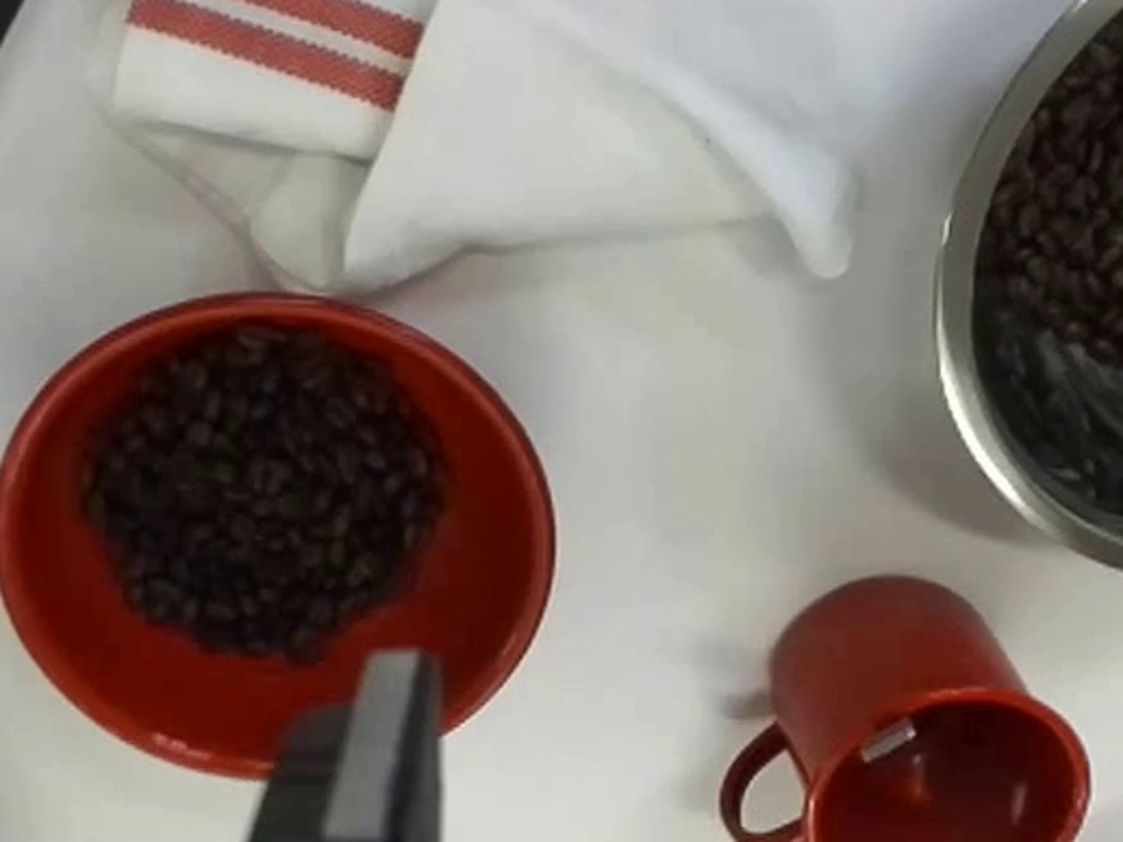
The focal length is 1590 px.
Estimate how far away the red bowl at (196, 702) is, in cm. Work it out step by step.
True size ≈ 16.1 cm
Opposite edges: (3, 595), (538, 460)
Size in pixels = √((538 - 3)² + (595 - 460)²) = 552 px
Depth = focal length · true size / size in pixels = 1590 · 16.1 / 552 = 46.4 cm
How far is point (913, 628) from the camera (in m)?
0.521
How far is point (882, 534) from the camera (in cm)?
54.0
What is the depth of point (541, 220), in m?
0.440
